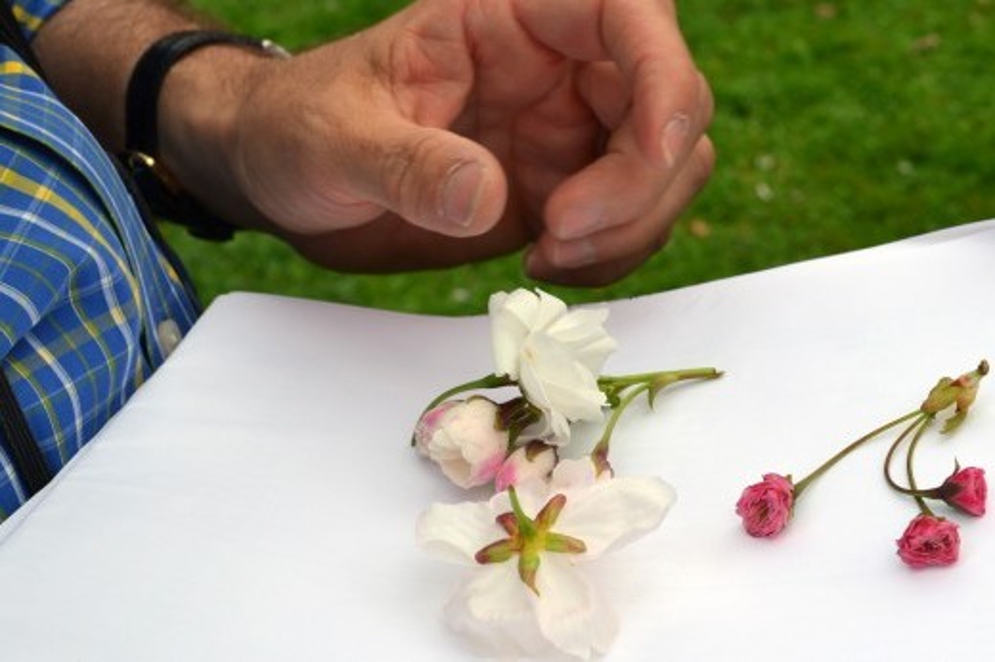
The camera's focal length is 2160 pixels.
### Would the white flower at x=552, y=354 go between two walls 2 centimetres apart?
no

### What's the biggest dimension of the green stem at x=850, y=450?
3.5 centimetres

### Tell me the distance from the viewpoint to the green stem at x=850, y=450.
52.1 centimetres

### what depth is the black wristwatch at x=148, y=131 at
71.0 centimetres

